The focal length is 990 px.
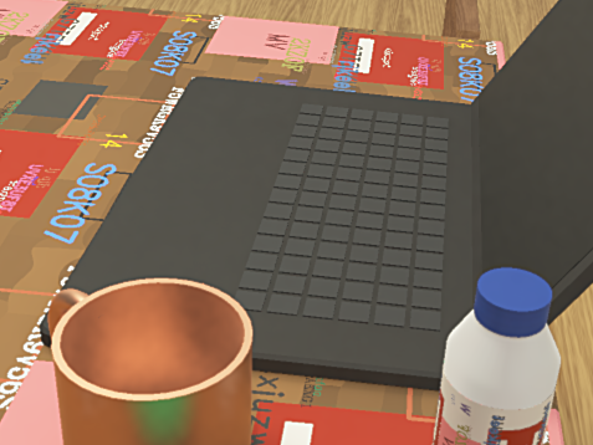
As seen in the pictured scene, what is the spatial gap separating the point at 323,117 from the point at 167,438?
1.284 ft

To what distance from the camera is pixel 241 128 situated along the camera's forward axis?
713mm

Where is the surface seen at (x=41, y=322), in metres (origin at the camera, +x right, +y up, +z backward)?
(-0.129, -0.051, -0.517)

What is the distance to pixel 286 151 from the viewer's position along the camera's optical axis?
68.4 centimetres

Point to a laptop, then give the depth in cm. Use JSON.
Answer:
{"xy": [449, 185], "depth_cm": 65.2}

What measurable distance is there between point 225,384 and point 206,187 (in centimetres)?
26.8

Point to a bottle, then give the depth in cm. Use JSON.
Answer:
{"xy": [495, 397], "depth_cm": 39.0}

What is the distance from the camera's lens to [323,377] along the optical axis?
1.635ft

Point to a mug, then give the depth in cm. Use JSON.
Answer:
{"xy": [153, 436], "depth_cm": 38.2}

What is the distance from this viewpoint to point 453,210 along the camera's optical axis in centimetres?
62.5

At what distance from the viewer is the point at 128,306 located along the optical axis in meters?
0.439

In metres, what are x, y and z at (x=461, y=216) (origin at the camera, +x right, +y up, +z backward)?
(0.104, 0.004, -0.618)

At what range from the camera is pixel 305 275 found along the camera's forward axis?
0.557 meters

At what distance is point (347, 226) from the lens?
60.4cm

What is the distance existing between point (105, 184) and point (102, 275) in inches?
4.85

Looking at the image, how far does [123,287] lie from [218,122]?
30.4cm

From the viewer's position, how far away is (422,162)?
0.679m
